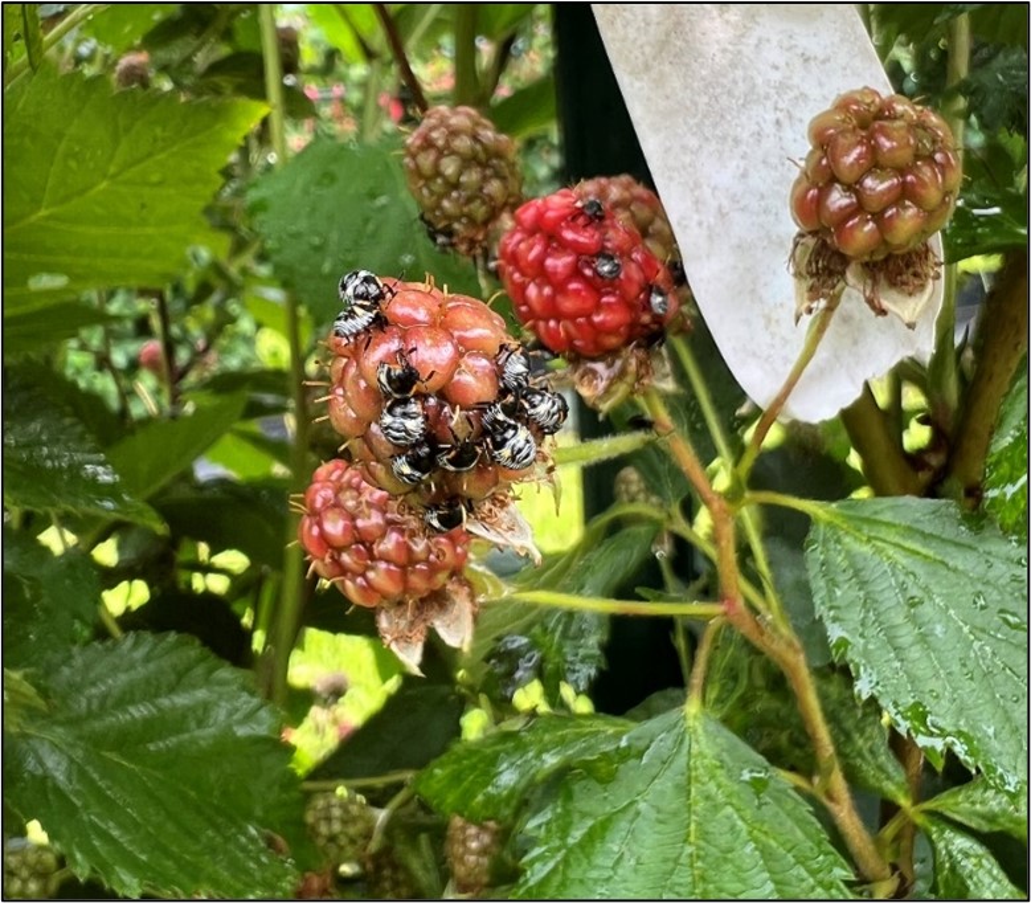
| range to the unripe green blackberry seen at (x=876, y=176) | 0.180 m |
| range to the green leaf seen at (x=679, y=824) | 0.197 m |
| the unripe green blackberry seen at (x=876, y=176) est. width | 0.019 m |
| object width the unripe red blackberry seen at (x=436, y=399) | 0.019 m |
